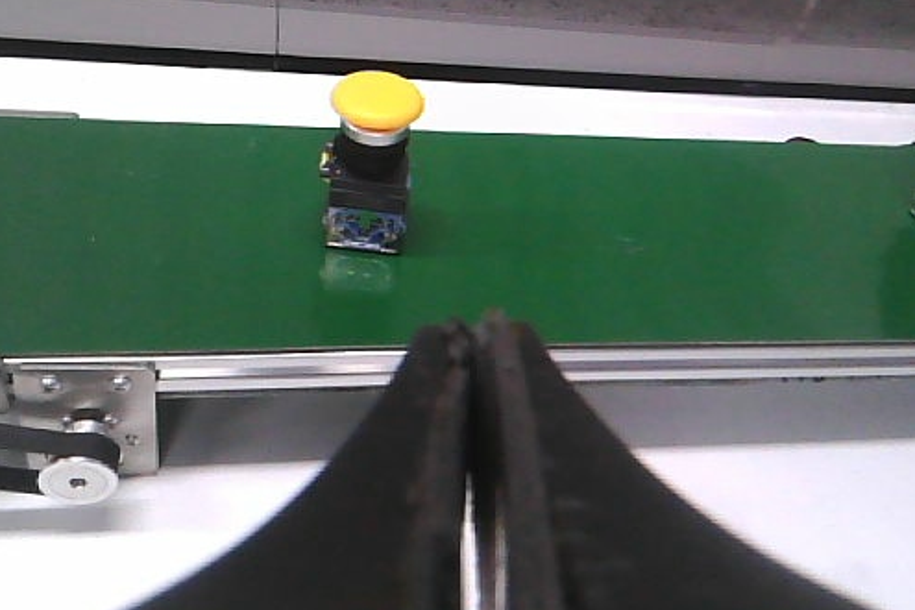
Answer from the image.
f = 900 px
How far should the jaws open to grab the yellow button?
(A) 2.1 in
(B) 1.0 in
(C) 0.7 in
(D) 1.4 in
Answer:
(D)
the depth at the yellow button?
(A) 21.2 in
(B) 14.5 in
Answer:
(B)
